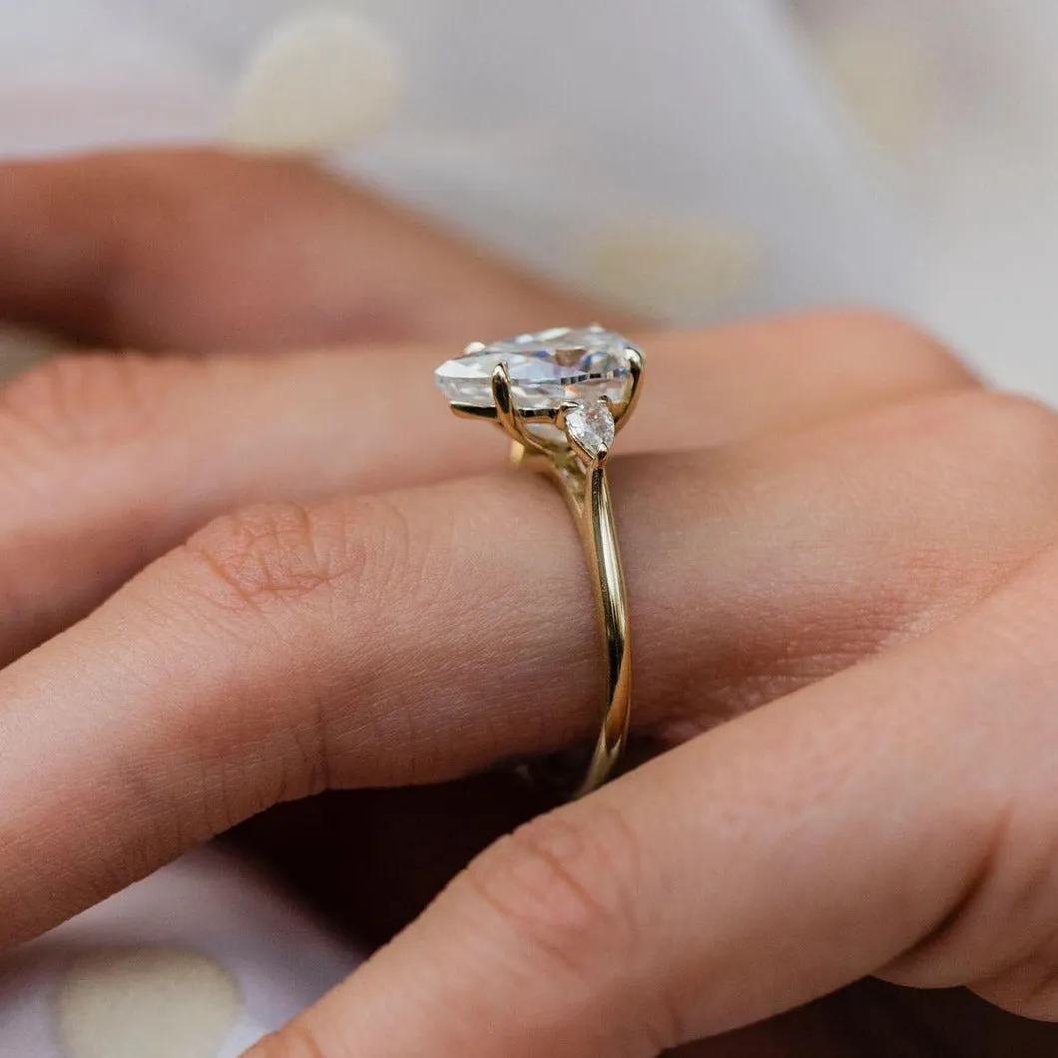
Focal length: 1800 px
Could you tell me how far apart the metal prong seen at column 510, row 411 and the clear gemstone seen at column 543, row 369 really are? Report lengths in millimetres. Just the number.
3
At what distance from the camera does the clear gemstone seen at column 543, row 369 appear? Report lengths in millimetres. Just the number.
93
